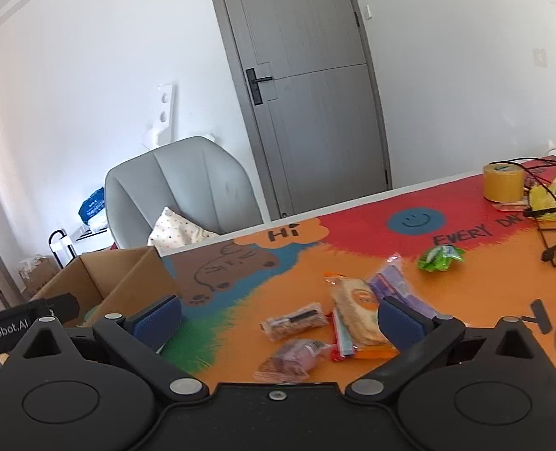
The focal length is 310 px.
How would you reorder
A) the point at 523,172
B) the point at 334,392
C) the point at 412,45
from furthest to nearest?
1. the point at 412,45
2. the point at 523,172
3. the point at 334,392

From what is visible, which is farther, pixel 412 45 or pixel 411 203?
pixel 412 45

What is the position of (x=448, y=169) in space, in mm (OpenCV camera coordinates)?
(762, -248, 1217)

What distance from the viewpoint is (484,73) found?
75.9cm

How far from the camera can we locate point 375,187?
79.53 inches

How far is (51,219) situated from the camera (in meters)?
1.92

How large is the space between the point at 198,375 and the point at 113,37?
6.662 feet

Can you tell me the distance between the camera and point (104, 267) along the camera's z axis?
365mm

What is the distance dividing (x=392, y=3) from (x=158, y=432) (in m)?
1.66

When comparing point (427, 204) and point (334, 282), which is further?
point (427, 204)

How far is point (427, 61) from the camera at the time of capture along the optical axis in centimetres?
108.1

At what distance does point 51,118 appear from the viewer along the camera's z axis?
162.4 centimetres

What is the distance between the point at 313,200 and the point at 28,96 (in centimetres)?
222.2

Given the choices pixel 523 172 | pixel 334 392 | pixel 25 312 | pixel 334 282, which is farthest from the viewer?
pixel 523 172

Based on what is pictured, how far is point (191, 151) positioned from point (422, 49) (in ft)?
3.48

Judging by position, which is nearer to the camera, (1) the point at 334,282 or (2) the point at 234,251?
(1) the point at 334,282

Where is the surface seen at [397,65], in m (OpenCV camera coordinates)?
(0.620, -0.831, 1.367)

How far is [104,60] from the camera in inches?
60.09

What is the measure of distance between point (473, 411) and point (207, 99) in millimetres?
1893

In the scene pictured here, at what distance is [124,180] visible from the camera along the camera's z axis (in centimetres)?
83.6

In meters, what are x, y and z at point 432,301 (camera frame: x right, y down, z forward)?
(0.160, 0.079, 0.287)

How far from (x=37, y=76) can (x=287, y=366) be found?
2402 millimetres

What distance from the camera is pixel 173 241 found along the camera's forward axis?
0.85 meters
